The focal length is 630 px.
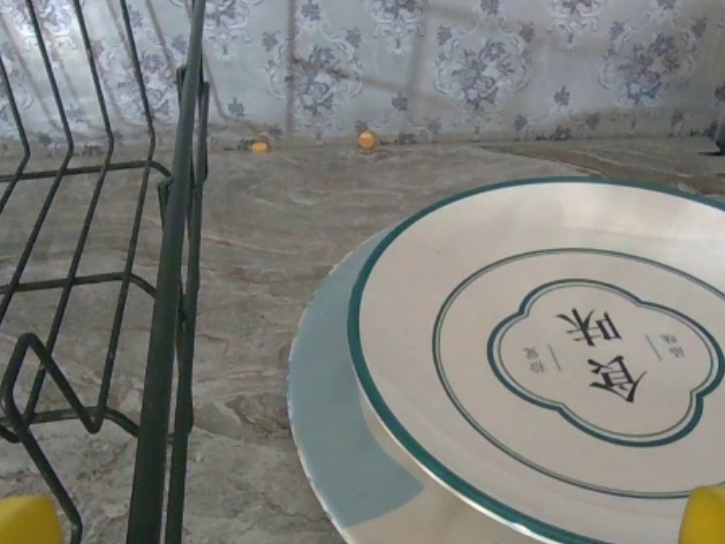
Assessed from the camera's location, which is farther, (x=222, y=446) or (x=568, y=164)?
(x=568, y=164)

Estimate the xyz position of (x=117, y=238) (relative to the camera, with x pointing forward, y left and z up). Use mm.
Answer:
(357, 139, 19)

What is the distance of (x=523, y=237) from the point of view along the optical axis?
0.299 meters

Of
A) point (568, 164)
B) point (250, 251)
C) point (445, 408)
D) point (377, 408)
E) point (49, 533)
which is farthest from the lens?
point (568, 164)

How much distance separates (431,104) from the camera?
0.452 metres

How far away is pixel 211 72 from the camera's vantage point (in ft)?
1.425

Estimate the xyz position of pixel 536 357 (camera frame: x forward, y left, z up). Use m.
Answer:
(0.244, -0.068, -0.033)

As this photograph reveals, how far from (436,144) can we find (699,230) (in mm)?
222

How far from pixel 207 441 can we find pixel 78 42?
306mm

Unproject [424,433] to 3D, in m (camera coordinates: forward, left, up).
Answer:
(0.202, -0.020, -0.052)

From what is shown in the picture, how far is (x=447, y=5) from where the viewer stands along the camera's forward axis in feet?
1.347

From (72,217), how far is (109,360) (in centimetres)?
13.6

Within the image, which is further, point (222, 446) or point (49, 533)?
point (222, 446)

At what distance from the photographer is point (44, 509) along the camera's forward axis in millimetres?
89

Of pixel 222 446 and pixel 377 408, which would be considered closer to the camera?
pixel 377 408

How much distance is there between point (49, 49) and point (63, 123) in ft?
0.161

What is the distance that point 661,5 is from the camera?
414mm

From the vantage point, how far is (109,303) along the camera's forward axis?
0.314 meters

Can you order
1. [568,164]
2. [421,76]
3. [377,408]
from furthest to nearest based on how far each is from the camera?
[421,76], [568,164], [377,408]

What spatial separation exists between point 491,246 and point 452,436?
0.111 metres

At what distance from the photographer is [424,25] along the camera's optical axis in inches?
16.47

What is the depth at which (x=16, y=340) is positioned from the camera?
11.42 inches

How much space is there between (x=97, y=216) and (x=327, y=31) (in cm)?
18.9
